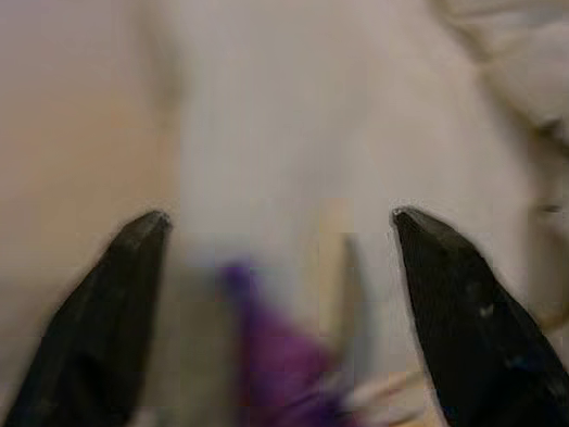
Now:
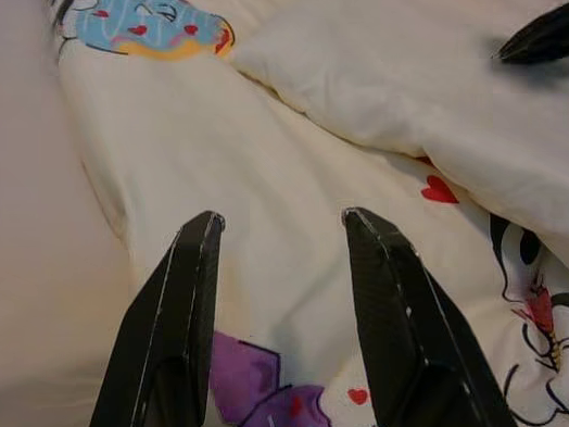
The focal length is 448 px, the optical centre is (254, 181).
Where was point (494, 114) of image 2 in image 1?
out of view
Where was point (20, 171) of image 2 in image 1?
[50, 6]
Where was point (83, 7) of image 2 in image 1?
out of view
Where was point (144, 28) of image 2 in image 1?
out of view
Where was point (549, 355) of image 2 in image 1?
out of view
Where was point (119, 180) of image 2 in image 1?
[182, 53]
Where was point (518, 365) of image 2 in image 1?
out of view
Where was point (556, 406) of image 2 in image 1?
out of view
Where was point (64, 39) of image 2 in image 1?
out of view
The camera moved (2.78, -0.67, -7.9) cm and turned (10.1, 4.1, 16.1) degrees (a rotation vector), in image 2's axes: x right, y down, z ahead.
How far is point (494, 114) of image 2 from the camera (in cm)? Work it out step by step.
Match in image 1: out of view, so can't triangulate
Depth ≈ 27.7 cm
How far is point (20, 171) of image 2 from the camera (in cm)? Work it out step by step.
Match in image 1: (50, 6)
Lens distortion: small
With the camera's turn undone = (50, 6) rotated by (-10.1, -4.1, -16.1) degrees = (-11, 152)
Shift in x = -11 - 20 = -31 px
Pixels from centre = -11 - 254 = -265 px
Depth = (focal length * move right - pixels from centre * move ahead) / shift = (448 * 2.78 - (-265) * (-7.9)) / (-31) = (1245.44 - 2093.5) / (-31) = -848.06 / (-31) = 27.4 cm
